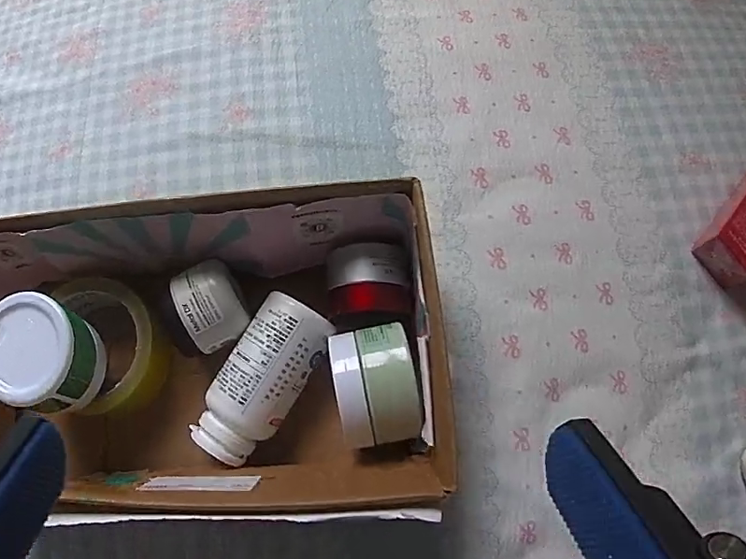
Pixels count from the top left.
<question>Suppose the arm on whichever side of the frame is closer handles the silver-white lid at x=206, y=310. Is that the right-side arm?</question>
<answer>no</answer>
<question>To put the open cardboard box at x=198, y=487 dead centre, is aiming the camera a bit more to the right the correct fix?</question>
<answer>no</answer>
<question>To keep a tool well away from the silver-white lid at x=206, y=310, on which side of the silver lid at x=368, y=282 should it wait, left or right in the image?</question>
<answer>right</answer>
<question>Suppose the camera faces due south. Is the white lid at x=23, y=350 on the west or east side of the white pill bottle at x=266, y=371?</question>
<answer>east</answer>
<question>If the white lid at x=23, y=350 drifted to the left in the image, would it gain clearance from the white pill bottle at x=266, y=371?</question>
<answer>yes</answer>
